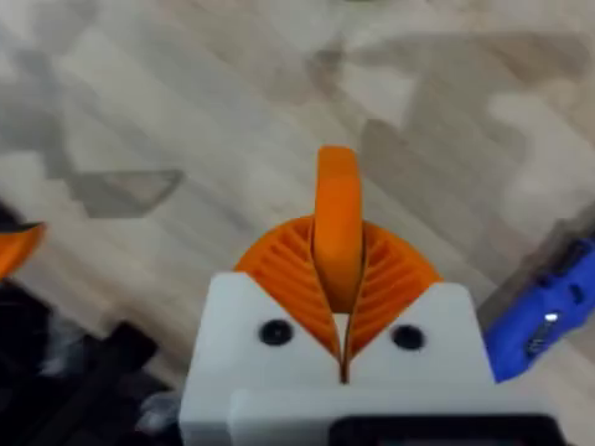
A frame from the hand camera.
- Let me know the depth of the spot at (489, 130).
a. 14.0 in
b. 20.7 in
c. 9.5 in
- a. 14.0 in
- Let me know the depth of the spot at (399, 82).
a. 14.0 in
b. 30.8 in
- a. 14.0 in
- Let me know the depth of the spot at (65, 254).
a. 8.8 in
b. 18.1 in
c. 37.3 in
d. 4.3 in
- b. 18.1 in
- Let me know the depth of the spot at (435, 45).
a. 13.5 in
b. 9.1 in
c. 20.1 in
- a. 13.5 in
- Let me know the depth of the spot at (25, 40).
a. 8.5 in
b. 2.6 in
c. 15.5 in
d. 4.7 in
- c. 15.5 in
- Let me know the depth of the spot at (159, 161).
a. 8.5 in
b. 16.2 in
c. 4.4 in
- b. 16.2 in
